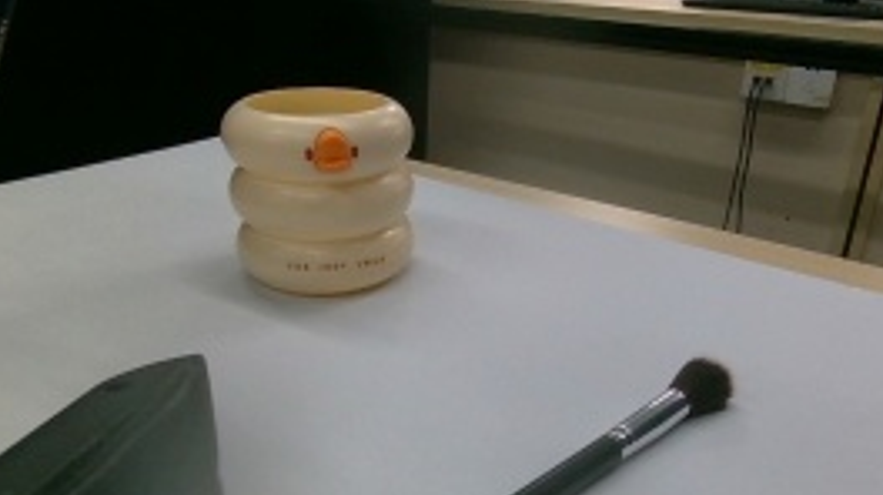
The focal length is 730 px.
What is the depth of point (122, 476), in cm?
6.7
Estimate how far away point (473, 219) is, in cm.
52.7
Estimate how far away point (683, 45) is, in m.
1.151
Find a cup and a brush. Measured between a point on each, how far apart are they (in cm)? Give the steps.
Cup: pixel (316, 188), depth ≈ 37.3 cm
Brush: pixel (586, 463), depth ≈ 26.8 cm
Difference in the image plane ≈ 17.6 cm
Depth difference = 37.3 − 26.8 = 10.5 cm
Distance = √(difference in the image plane² + depth difference²) = √(17.6² + 10.5²) = 20.5 cm
